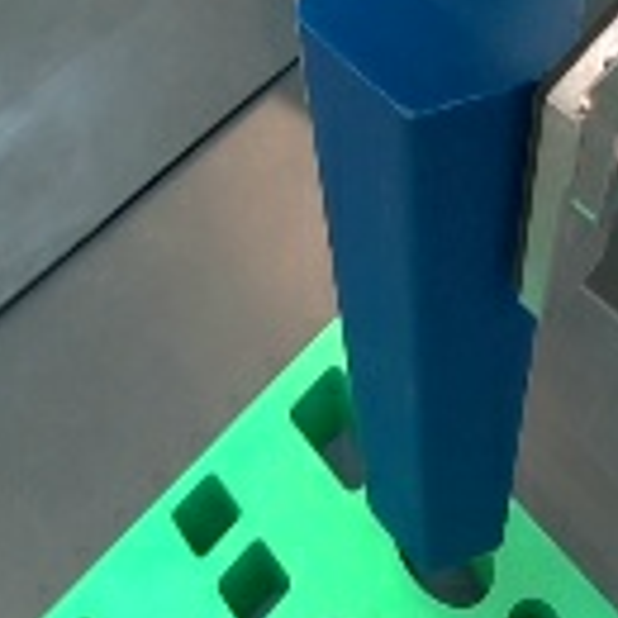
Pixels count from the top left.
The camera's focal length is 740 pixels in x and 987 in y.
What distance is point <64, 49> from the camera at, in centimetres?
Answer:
Close to 54.2 cm.
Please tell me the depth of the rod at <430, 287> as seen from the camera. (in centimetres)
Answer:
Somewhere near 13.9 cm.
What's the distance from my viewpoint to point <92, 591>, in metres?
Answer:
It's about 0.369 m away.
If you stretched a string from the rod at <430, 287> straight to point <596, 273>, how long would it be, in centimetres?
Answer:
That's roughly 35.4 cm.
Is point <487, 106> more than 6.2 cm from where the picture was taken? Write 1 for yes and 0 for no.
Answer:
1
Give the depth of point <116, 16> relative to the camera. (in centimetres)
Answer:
Point <116, 16> sits about 55.6 cm away.
